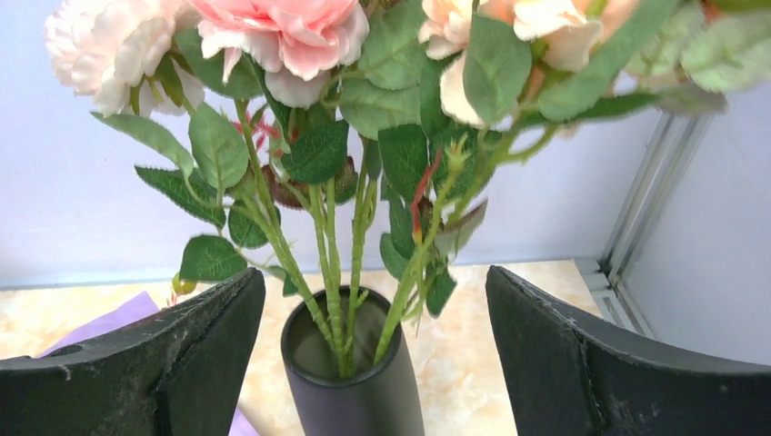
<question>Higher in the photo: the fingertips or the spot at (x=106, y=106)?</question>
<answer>the spot at (x=106, y=106)</answer>
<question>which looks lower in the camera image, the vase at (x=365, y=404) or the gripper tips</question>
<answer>the vase at (x=365, y=404)</answer>
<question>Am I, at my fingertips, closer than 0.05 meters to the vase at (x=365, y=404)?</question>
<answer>no</answer>
